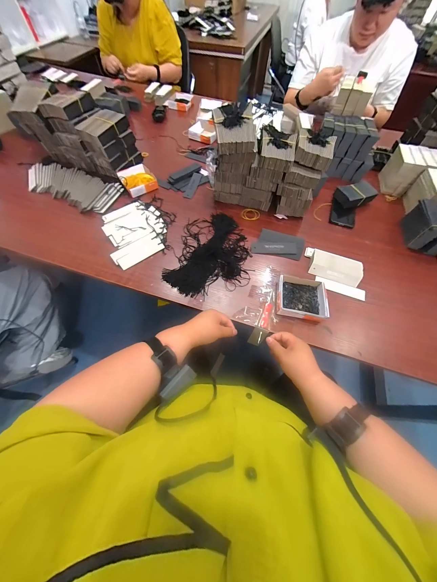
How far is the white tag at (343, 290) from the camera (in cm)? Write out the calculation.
Edge pixels: (315, 280), (365, 296)
Physical size ≈ 14.0 cm
Apparent size = √((365 − 315)² + (296 − 280)²) = 52 px
Focal length ≈ 210 px
Distance = focal length × physical size ÷ apparent size = 210 × 14.0 ÷ 52 = 56.5 cm
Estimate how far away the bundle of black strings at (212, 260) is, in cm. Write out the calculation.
Edge pixels: (161, 275), (249, 275)
Physical size ≈ 24.8 cm
Apparent size = 249 − 161 = 88 px
Distance = focal length × physical size ÷ apparent size = 210 × 24.8 ÷ 88 = 59.2 cm
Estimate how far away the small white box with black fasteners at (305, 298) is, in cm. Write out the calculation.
Edge pixels: (276, 294), (328, 304)
Physical size ≈ 13.1 cm
Apparent size = √((328 − 276)² + (304 − 294)²) = 53 px
Distance = focal length × physical size ÷ apparent size = 210 × 13.1 ÷ 53 = 51.9 cm
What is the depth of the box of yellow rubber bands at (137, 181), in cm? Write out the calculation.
Edge pixels: (124, 187), (154, 175)
Physical size ≈ 11.2 cm
Apparent size = √((154 − 124)² + (187 − 175)²) = 32 px
Distance = focal length × physical size ÷ apparent size = 210 × 11.2 ÷ 32 = 73.5 cm
